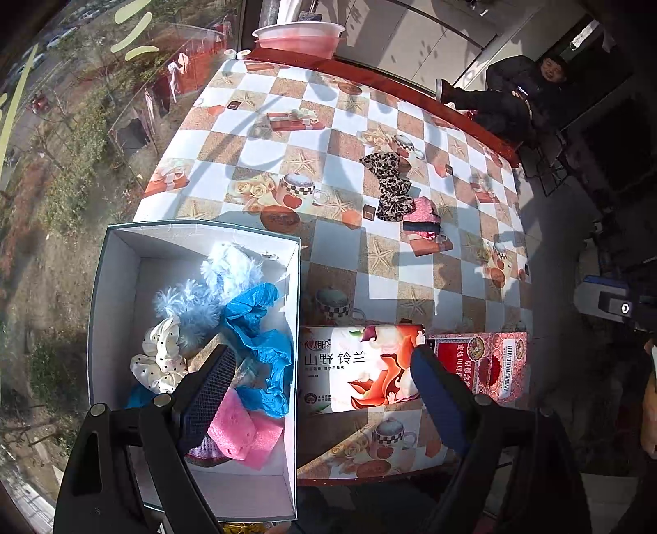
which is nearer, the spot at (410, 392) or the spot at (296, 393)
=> The spot at (296, 393)
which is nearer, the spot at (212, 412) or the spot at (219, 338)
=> The spot at (212, 412)
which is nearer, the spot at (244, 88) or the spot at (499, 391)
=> The spot at (499, 391)
